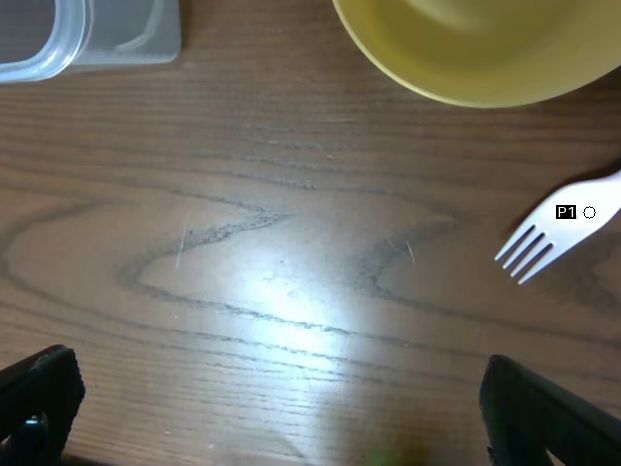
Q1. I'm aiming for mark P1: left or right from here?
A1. right

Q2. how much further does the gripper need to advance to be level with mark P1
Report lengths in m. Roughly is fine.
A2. about 0.10 m

